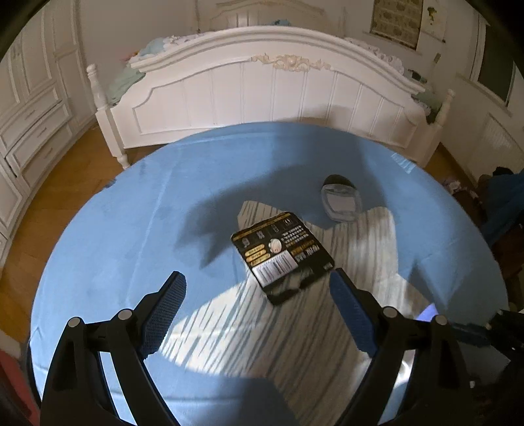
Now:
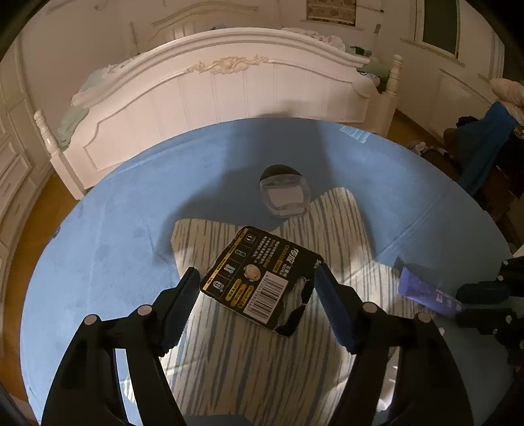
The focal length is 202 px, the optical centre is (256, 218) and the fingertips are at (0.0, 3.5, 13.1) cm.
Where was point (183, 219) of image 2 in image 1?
[251, 201]
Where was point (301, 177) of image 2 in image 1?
[355, 190]
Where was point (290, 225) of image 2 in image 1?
[341, 229]
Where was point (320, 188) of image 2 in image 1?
[368, 203]
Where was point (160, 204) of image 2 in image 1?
[230, 182]
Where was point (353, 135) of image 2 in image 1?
[401, 164]
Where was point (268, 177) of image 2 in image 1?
[330, 184]
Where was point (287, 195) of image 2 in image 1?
[342, 202]
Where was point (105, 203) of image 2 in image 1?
[172, 168]
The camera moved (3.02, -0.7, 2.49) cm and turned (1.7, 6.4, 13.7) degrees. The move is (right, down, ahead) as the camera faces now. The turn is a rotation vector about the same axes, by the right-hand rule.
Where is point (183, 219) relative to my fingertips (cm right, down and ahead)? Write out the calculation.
In image 1: (251, 201)
Lens distortion: too large to triangulate
Depth by eye ≈ 14.9 cm
Right of the camera ≈ -5.7 cm
Down from the camera ≈ 0.1 cm
Offset = (right, down, depth) - fingertips = (-5.7, 0.1, 14.9) - (0.0, 3.5, 13.1) = (-5.7, -3.4, 1.8) cm
Would the fingertips close on that exact spot? no
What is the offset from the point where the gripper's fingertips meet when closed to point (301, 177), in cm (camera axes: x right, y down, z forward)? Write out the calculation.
In image 1: (355, 190)
Lens distortion: too large to triangulate
Depth by eye ≈ 16.5 cm
Right of the camera = (x - centre x) · depth / focal length = (301 - 256) · 16.5 / 202 = 3.7 cm
Down from the camera = (y - centre y) · depth / focal length = (177 - 218) · 16.5 / 202 = -3.3 cm
Offset = (right, down, depth) - fingertips = (3.7, -3.3, 16.5) - (0.0, 3.5, 13.1) = (3.7, -6.8, 3.4) cm
Would the fingertips close on that exact spot? no
